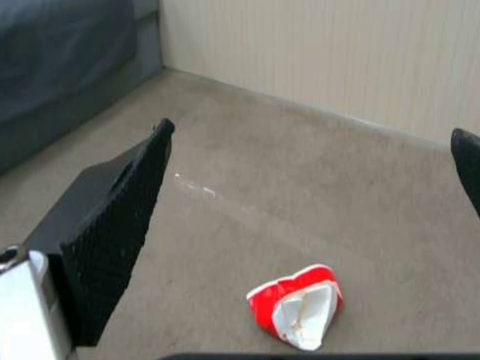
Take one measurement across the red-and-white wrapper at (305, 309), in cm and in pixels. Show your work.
Actual span ≈ 14.1 cm
Edges: (261, 327), (341, 296)
Span in the image = √((341 - 261)² + (327 - 296)²) = 86 px
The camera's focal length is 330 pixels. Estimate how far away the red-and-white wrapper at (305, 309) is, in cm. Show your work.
Distance from the camera = focal length · actual span / span in the image = 330 · 14.1 / 86 = 54.1 cm
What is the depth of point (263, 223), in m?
0.730
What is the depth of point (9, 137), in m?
0.806
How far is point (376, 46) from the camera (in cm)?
93.7
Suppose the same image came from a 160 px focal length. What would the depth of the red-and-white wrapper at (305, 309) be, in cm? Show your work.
Distance from the camera = focal length · actual span / span in the image = 160 · 14.1 / 86 = 26.2 cm
